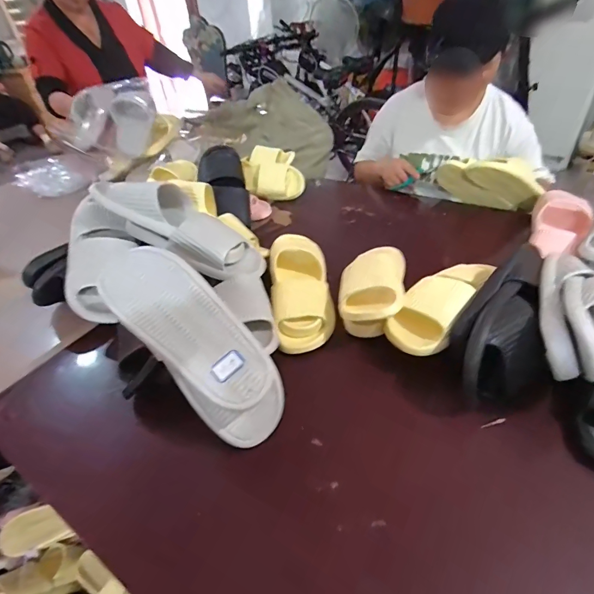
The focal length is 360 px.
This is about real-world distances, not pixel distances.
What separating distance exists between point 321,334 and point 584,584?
0.42 metres

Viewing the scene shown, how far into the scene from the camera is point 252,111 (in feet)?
5.63

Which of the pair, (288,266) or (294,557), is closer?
(294,557)

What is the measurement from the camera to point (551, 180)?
100.9cm

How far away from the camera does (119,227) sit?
722 millimetres

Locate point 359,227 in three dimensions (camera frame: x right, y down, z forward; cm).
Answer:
(15.9, -17.5, 91.5)

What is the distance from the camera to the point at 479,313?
1.577ft

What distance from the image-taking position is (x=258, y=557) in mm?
526

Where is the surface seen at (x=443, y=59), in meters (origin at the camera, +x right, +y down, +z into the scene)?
(0.346, -0.559, 0.852)

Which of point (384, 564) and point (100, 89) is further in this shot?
point (100, 89)

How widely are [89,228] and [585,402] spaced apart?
0.83 m

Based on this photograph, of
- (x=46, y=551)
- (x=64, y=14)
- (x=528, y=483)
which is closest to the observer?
(x=528, y=483)

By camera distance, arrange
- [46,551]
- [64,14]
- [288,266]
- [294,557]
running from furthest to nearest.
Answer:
1. [64,14]
2. [46,551]
3. [288,266]
4. [294,557]

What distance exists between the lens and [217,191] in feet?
2.75

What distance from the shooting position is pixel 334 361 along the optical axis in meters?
0.60

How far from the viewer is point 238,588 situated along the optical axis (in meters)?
0.51

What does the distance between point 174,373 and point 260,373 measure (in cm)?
11.5

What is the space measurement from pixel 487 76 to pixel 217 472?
1.05 m

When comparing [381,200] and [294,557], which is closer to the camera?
[294,557]

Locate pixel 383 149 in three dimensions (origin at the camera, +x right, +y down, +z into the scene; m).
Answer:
(0.266, -0.453, 1.114)

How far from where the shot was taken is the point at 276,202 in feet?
3.44

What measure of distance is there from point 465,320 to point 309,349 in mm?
238

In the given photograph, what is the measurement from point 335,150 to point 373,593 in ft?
8.71
